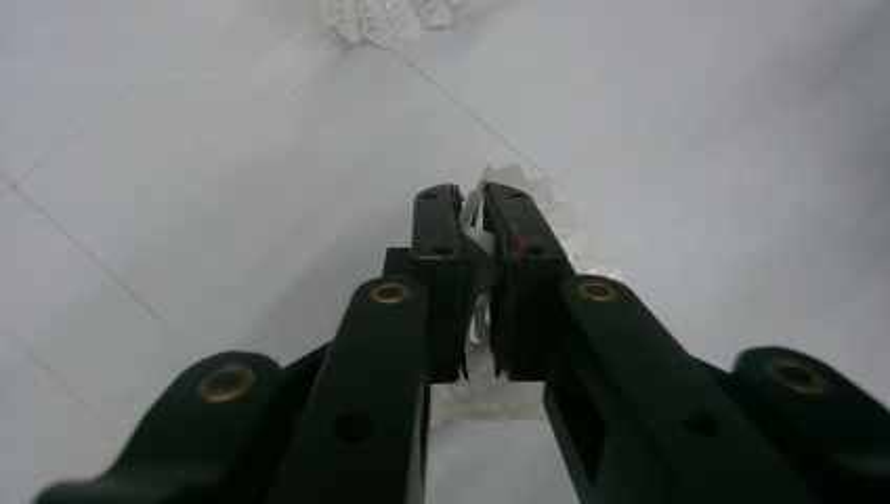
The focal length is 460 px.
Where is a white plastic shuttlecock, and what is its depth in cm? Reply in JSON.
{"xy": [385, 22], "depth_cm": 16.6}
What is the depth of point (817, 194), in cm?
16.7
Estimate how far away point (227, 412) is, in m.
0.056
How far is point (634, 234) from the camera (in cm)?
15.8
